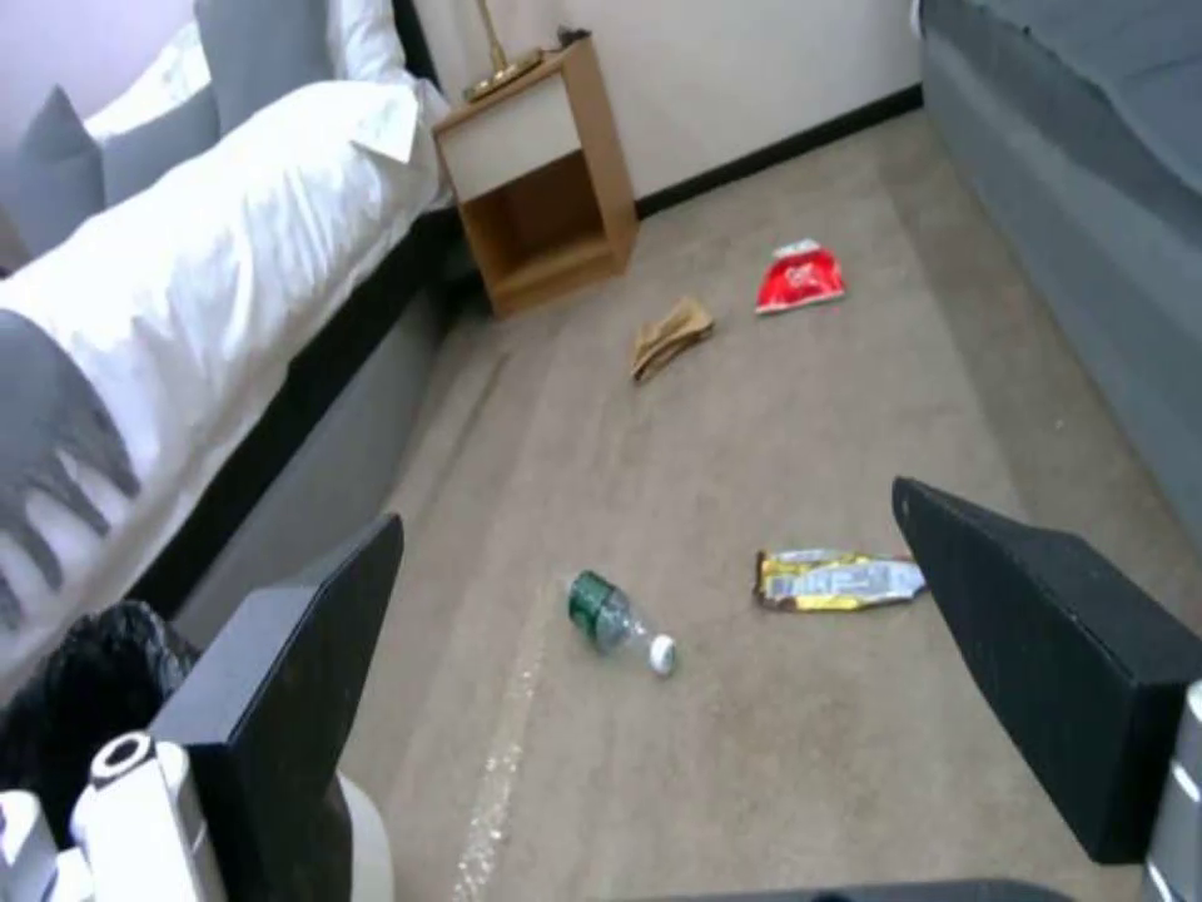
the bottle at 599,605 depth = 0.761 metres.
